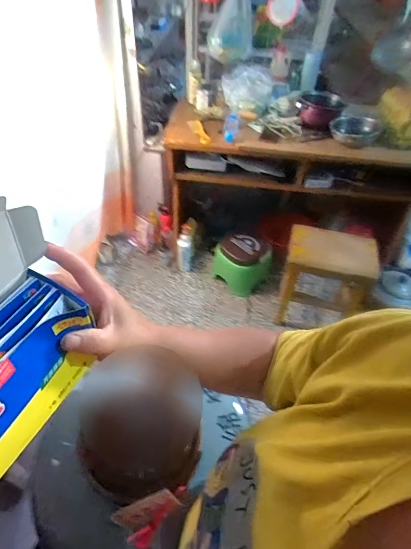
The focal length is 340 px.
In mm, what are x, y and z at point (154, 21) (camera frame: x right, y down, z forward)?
(-296, -1473, 1989)

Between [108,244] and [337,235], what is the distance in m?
1.276

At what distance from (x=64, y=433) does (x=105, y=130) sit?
1315mm

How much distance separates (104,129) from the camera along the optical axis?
1.555 m

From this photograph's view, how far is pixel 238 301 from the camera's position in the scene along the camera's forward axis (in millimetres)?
1881

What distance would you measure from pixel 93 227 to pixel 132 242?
12.58 inches

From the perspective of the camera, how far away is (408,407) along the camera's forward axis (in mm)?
221

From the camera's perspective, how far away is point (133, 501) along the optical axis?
46.6 centimetres

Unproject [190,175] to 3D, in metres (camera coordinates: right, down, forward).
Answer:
(-0.072, -0.460, 1.592)

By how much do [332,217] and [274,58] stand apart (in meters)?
0.881

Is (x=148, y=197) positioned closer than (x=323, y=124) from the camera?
No

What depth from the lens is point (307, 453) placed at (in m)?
0.255

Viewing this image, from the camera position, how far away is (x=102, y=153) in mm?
1674

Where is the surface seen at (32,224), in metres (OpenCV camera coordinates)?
(-0.127, -0.037, 0.251)

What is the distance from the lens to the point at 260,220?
2070mm

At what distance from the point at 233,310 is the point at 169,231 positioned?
1.939 ft

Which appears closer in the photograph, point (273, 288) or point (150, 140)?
point (150, 140)

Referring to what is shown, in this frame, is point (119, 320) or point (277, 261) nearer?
point (119, 320)

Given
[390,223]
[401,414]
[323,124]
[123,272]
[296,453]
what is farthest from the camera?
[123,272]

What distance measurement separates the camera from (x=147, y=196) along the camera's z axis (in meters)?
1.944

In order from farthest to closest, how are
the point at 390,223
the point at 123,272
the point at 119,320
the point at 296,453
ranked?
the point at 123,272
the point at 390,223
the point at 119,320
the point at 296,453

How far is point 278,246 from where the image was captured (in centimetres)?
221.6

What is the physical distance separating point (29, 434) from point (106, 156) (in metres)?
1.617
